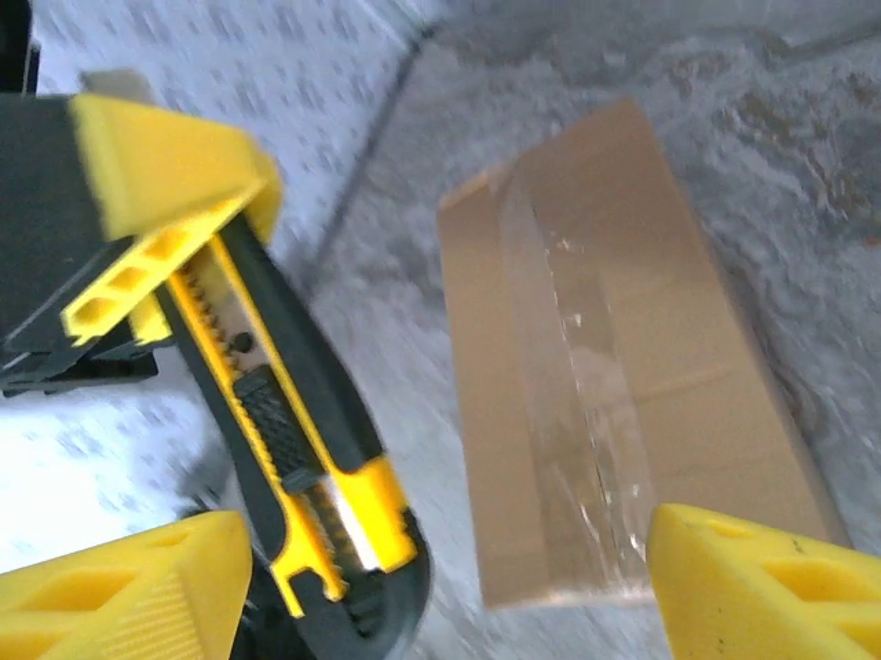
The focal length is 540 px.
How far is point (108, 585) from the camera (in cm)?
6.9
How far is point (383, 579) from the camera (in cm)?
12.7
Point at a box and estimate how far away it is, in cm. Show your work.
Location: (620, 395)
Edges: (464, 452), (741, 319)
Size in pixels = sqrt((741 - 464)^2 + (452 - 319)^2) = 307 px
Actual size: about 13.4 cm
Depth = focal length * actual size / size in pixels = 540 * 13.4 / 307 = 23.6 cm
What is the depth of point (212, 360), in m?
0.138
